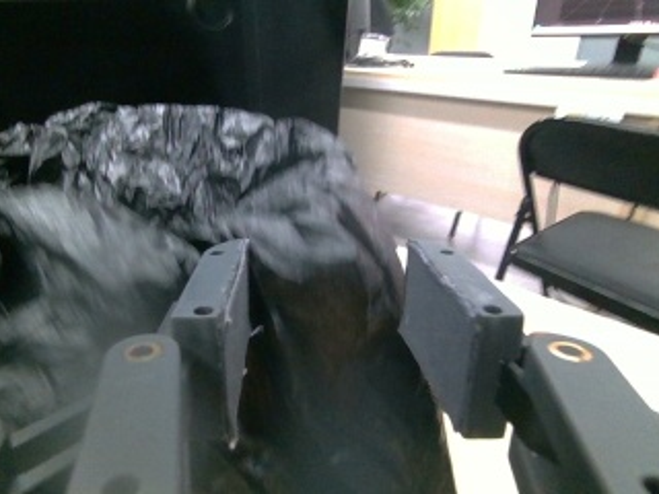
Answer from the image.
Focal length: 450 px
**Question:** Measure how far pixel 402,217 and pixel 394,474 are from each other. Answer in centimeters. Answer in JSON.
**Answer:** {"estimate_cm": 218.6}

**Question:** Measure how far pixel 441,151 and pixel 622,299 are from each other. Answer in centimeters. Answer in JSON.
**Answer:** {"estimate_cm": 92.0}

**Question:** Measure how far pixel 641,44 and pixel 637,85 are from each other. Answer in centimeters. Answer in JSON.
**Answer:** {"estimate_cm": 36.2}

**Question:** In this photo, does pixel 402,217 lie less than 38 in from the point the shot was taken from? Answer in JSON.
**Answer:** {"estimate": false}

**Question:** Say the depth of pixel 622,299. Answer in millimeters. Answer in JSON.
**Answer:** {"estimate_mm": 1010}

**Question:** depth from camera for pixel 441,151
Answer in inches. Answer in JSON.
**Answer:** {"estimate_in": 69.7}

